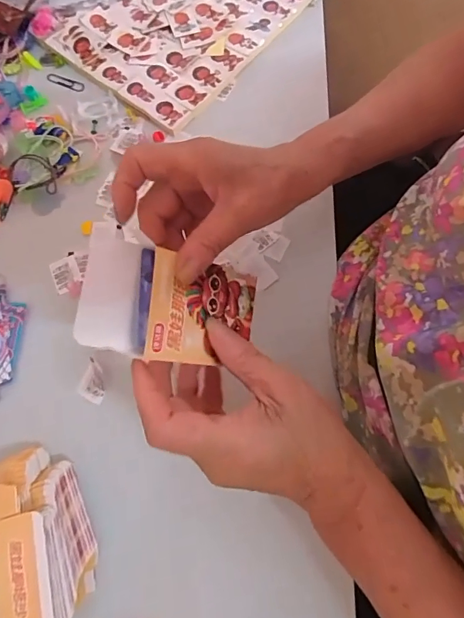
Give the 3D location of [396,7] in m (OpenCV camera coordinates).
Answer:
(0.193, -0.351, 0.424)

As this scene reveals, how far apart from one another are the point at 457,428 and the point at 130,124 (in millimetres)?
371

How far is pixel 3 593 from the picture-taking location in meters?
0.277

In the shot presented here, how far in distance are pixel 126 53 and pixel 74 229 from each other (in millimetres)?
207

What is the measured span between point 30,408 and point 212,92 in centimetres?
33.3

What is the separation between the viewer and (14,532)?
0.281m

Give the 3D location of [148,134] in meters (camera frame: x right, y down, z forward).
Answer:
(-0.084, -0.176, 0.383)

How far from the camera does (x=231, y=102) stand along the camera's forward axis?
0.399m

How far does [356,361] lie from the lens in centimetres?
30.3

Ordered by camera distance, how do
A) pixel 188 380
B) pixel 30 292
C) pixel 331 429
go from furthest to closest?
pixel 30 292 > pixel 188 380 > pixel 331 429

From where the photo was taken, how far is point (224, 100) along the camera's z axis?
1.298ft

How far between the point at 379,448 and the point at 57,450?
23.4 centimetres

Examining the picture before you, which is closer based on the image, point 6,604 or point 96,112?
point 6,604

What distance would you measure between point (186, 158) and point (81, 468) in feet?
0.803

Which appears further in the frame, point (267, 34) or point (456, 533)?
point (267, 34)

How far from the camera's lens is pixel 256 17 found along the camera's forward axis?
1.327ft

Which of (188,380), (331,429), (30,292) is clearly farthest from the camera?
(30,292)

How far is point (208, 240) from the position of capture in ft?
0.803

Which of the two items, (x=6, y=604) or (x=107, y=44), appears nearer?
(x=6, y=604)

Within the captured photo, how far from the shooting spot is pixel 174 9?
403 millimetres

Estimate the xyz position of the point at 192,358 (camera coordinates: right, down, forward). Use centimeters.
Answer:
(-2.5, 2.7, 25.8)

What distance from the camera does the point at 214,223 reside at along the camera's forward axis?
9.51 inches

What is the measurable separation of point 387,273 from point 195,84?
0.276m
